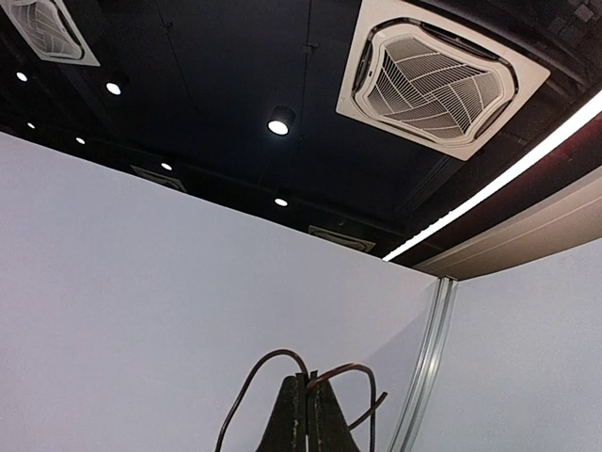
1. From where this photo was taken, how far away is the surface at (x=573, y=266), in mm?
Approximately 278 mm.
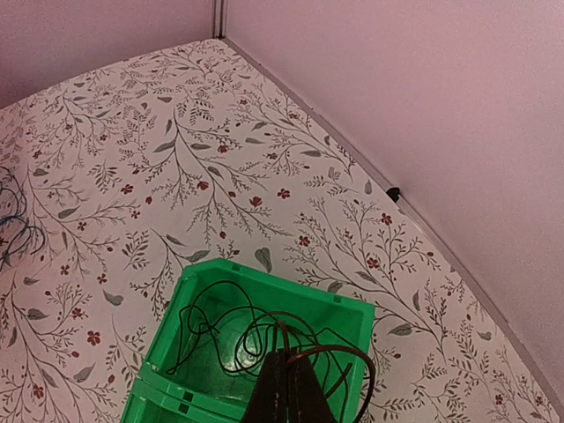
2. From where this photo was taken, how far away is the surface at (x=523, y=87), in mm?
Approximately 233 mm.
